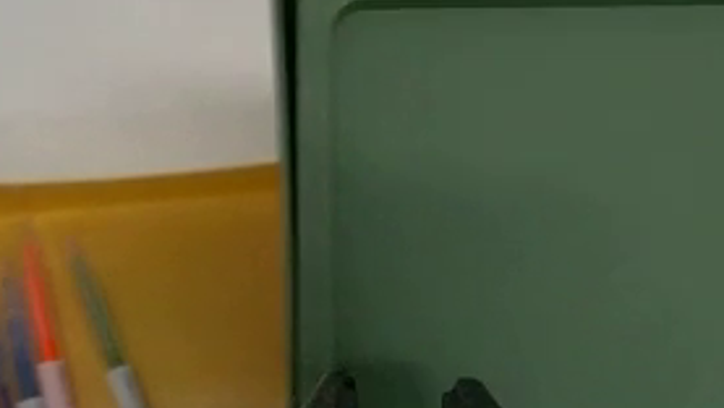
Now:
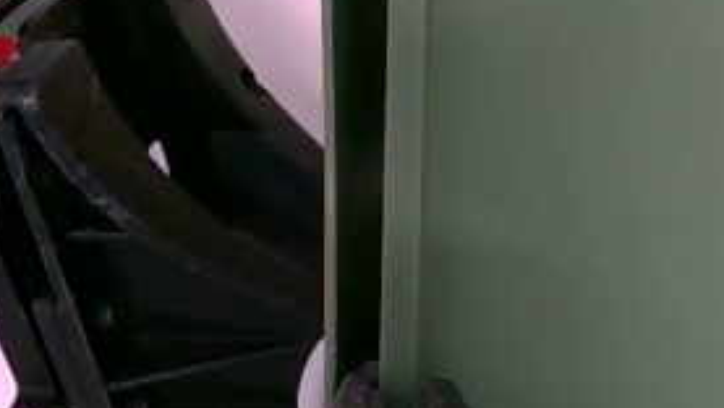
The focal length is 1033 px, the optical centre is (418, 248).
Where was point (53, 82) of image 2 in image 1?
moved
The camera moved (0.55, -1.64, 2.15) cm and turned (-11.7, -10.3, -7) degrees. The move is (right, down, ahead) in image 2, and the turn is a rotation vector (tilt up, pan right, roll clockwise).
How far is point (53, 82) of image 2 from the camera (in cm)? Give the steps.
In image 1: it moved, so can't triangulate
Estimated depth ≈ 20.1 cm
